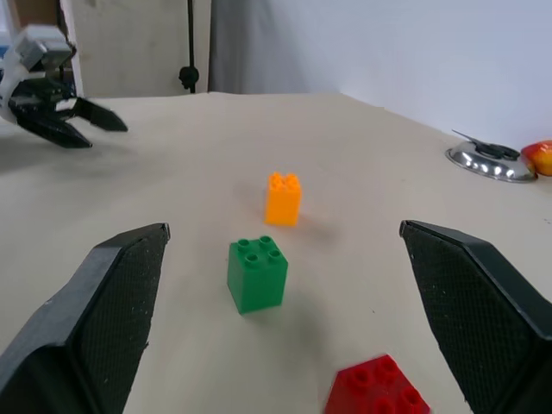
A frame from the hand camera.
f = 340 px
[request] Where in the image do you see the green cube, and how far from the camera (in mm)?
[reply] (257,274), 217 millimeters
